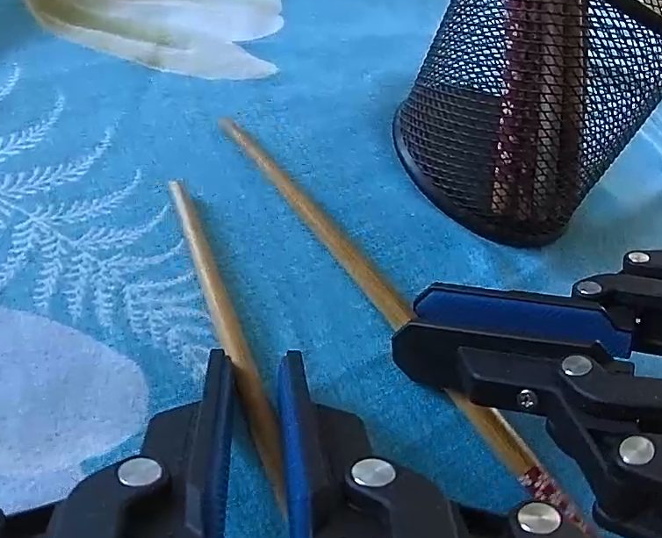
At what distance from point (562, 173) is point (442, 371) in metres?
0.076

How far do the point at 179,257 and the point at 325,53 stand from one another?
0.377 feet

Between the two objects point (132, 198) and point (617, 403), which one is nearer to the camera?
point (617, 403)

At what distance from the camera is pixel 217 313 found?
13.1cm

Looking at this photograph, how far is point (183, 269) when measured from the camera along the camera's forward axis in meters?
0.135

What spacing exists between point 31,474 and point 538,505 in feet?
0.319

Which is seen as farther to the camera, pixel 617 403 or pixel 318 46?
pixel 318 46

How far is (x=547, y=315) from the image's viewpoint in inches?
4.98

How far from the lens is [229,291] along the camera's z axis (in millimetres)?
136

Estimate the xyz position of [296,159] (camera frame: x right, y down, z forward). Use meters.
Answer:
(-0.011, -0.035, 0.169)

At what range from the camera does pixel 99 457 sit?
4.08 inches

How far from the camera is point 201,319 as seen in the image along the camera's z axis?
130 millimetres

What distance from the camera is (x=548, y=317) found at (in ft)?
0.414

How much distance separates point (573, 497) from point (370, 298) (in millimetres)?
82

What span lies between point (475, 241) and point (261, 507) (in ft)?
0.350

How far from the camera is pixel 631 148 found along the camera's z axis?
0.797ft

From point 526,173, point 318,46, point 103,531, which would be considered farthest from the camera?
point 318,46

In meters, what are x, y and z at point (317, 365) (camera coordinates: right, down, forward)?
(-0.003, 0.024, 0.132)

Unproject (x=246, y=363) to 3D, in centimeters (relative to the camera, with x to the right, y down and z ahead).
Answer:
(-2.0, 2.3, 12.6)

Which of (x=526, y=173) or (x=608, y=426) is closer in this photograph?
(x=608, y=426)

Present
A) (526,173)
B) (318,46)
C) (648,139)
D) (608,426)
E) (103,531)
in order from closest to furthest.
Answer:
(103,531) → (608,426) → (526,173) → (318,46) → (648,139)

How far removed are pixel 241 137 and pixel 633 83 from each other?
122 mm

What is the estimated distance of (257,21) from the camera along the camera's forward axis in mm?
206
